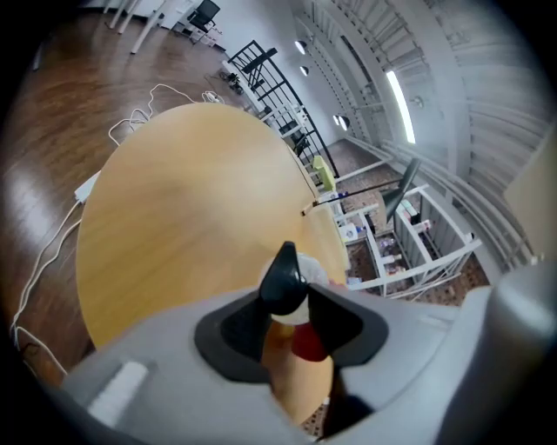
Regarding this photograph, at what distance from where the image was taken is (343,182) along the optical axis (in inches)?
128.78

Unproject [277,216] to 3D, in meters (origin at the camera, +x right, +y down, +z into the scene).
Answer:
(-0.015, -0.008, 0.278)

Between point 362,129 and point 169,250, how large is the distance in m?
5.722

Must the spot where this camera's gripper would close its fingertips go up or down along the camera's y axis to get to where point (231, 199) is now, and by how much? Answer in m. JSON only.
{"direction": "up", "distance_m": 0.084}

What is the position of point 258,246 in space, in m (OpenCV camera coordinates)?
(-0.040, 0.040, 0.201)

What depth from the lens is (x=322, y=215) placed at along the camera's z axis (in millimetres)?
410

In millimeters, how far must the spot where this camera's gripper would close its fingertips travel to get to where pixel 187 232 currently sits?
113

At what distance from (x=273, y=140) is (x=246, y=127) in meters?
0.157

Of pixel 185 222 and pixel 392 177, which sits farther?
pixel 392 177

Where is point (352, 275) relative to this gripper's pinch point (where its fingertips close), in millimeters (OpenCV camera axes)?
(904, 686, 1444)

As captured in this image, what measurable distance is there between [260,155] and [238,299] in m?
0.317

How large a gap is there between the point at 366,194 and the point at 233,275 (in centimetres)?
302.2

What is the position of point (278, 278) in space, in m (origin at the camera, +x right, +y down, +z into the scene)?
(-0.005, 0.049, 0.104)

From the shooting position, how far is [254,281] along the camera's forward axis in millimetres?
168

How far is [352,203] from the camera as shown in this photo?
8.243 feet

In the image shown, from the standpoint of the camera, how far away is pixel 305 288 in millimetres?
108

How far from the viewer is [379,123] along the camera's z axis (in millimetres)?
2669

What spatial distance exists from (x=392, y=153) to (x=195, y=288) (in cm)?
431.5

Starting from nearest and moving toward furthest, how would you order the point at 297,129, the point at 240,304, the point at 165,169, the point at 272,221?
1. the point at 240,304
2. the point at 165,169
3. the point at 272,221
4. the point at 297,129

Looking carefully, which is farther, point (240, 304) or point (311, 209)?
point (311, 209)

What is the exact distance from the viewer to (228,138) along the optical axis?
21.4 centimetres

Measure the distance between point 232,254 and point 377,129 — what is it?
190.29 inches

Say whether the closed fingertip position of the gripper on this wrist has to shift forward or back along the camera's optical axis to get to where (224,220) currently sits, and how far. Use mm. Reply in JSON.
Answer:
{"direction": "forward", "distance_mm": 51}

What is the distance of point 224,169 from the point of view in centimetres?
18.5

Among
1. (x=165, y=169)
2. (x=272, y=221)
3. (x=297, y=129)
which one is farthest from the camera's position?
(x=297, y=129)

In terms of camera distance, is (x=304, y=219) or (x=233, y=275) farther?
(x=304, y=219)

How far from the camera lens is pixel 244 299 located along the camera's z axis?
0.259 ft
